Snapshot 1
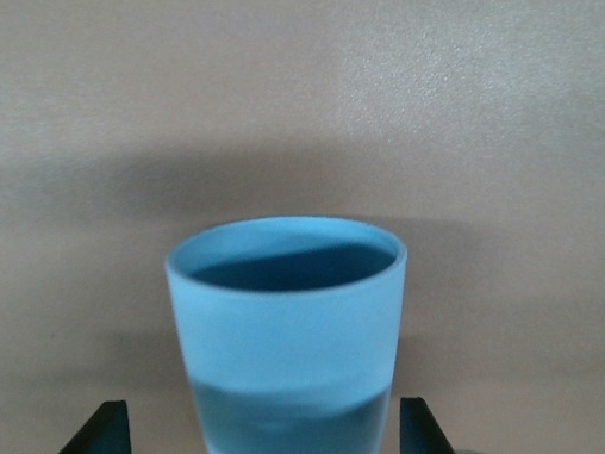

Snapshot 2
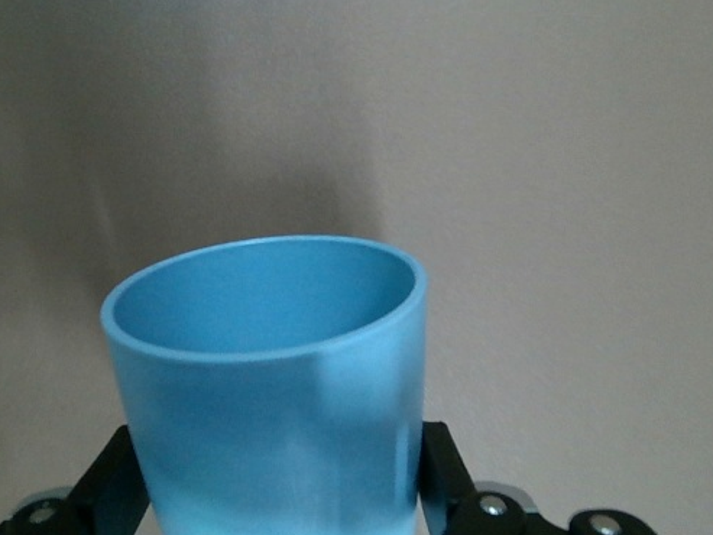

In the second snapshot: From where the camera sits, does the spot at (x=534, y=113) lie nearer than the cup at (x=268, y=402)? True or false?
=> false
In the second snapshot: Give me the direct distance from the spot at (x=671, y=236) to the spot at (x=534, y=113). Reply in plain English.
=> Close to 73mm.
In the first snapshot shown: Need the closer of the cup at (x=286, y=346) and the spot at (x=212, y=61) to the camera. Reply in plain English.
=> That's the cup at (x=286, y=346).
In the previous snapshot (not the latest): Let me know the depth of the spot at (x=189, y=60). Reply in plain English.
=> I'd estimate 186mm.
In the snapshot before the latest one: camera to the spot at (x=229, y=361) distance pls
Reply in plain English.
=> 138mm, roughly.
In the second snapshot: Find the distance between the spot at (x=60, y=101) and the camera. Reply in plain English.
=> Depth: 180mm.
